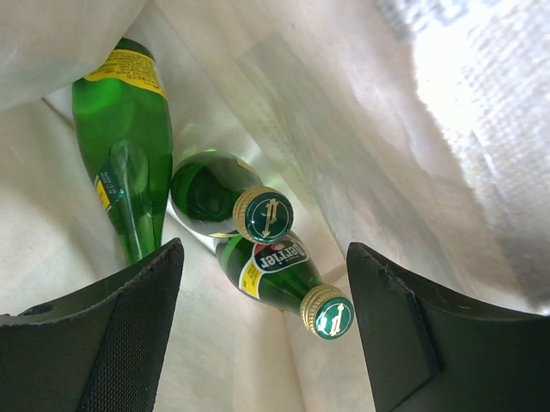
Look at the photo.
What's the spacing between the jaw tips and the green bottle at (121, 113)? A rough figure will do. Answer: 6 inches
